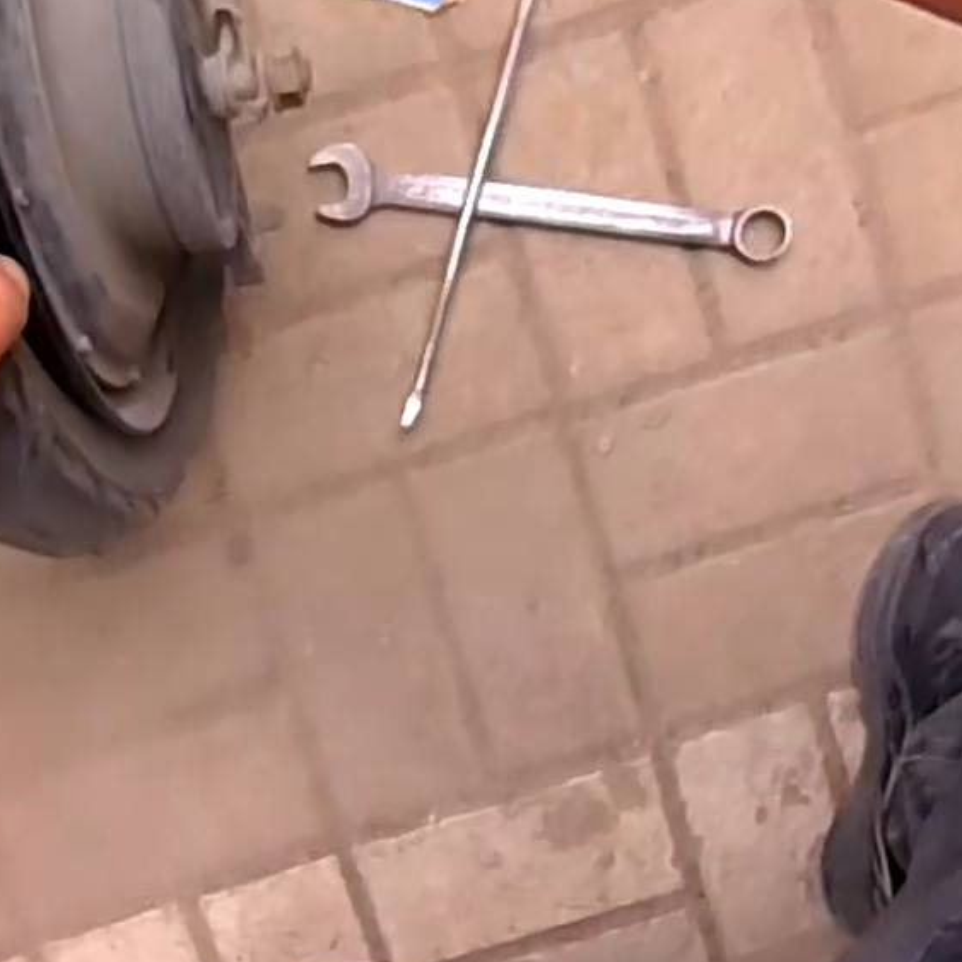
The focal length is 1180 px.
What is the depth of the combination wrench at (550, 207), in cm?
66.0
